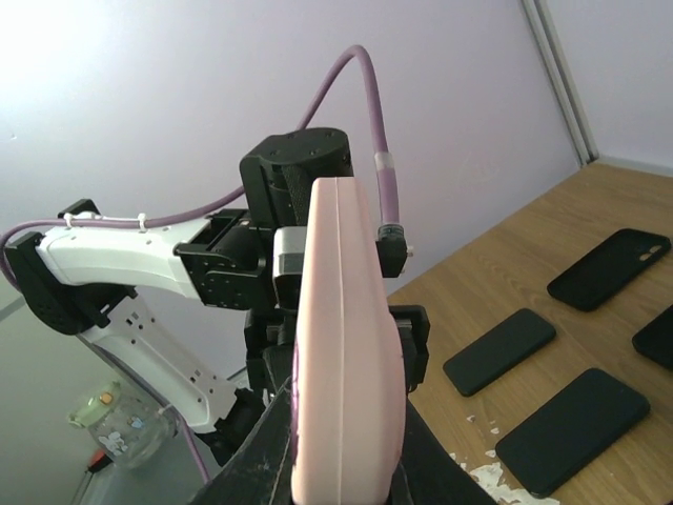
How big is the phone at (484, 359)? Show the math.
Actual span ~ 14.5 cm
Endpoints: (453, 382), (542, 319)
Span in the image = sqrt((542 - 453)**2 + (382 - 319)**2) = 109 px
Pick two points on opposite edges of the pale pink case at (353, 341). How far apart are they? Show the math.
Actual span ~ 1.7 cm
Endpoints: (296, 341), (400, 342)
Span in the image = sqrt((400 - 296)**2 + (342 - 341)**2) = 104 px
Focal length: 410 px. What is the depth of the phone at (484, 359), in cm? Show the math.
Distance = focal length * actual span / span in the image = 410 * 14.5 / 109 = 54.5 cm
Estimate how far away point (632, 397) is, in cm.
40.4
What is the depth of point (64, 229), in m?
0.40
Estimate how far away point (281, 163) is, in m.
0.24
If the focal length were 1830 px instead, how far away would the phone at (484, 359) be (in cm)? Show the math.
Distance = focal length * actual span / span in the image = 1830 * 14.5 / 109 = 243.4 cm
